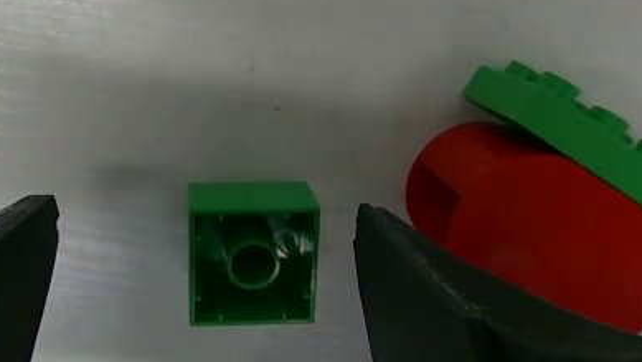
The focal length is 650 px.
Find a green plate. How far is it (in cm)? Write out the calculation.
Position in the image: (599, 152)
Edges: (590, 171), (623, 119)
Size in the image = sqrt((623 - 590)^2 + (171 - 119)^2) = 62 px
Real size: about 1.5 cm
Depth = focal length * real size / size in the image = 650 * 1.5 / 62 = 15.7 cm
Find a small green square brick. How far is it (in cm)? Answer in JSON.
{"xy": [256, 252], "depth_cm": 16.2}
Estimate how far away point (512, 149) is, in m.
0.15
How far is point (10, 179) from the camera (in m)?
0.17
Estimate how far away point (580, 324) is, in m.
0.08
